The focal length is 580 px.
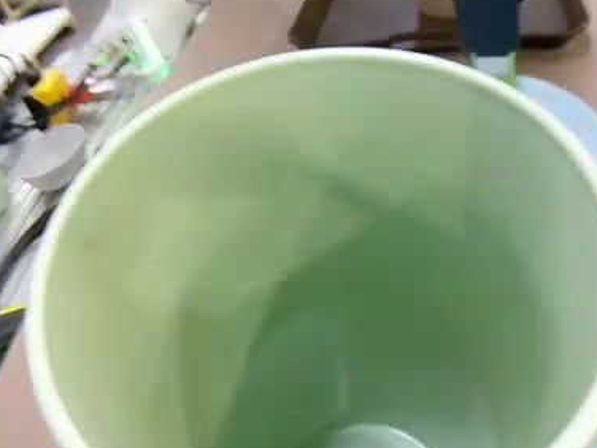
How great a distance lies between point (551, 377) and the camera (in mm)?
101

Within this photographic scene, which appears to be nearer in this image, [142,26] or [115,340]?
[115,340]

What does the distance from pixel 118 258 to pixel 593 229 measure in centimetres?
8.9

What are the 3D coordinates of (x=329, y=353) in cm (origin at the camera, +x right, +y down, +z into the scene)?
(0.9, 3.9, 16.9)

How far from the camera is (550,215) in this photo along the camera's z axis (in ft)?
0.324

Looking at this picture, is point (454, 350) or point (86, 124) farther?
point (86, 124)

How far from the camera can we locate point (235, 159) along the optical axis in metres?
0.127

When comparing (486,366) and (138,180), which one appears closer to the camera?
(138,180)

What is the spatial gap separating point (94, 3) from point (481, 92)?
4.045 m

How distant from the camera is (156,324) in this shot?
0.408 feet

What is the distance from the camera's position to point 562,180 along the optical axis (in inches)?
3.64

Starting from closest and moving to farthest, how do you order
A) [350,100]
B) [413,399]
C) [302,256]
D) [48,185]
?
[350,100] < [302,256] < [413,399] < [48,185]

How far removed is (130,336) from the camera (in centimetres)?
11.5

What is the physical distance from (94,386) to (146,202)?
0.040 metres

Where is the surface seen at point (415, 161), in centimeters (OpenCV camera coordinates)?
(2.5, -1.4, 12.4)

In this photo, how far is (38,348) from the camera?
8.3 cm

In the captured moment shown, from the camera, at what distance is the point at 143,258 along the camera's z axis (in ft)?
0.394

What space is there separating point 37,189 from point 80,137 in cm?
11.1

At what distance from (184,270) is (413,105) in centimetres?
6.3

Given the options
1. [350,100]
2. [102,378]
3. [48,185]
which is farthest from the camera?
[48,185]

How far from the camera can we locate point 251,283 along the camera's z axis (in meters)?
0.146

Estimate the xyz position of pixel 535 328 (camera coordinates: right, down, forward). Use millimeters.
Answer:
(50, 22, 112)

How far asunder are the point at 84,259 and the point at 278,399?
0.087 m
